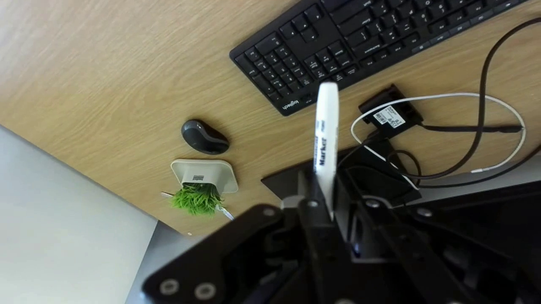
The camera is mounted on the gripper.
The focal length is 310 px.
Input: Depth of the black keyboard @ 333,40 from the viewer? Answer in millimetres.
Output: About 416 mm.
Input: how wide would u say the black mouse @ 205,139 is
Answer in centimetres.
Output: About 5.2 cm.
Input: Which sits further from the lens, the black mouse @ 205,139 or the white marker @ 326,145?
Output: The black mouse.
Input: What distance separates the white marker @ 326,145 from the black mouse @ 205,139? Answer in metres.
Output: About 0.459 m.
